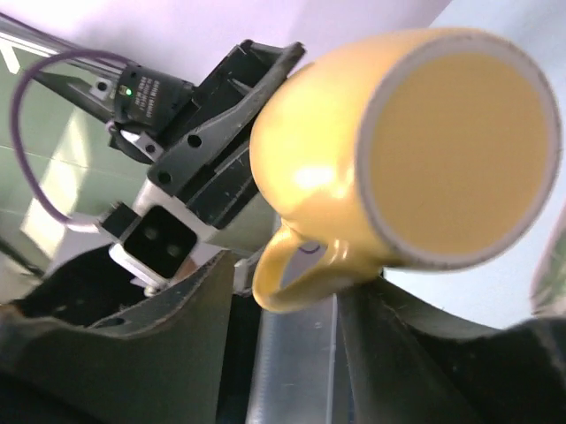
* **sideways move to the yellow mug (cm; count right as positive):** +3
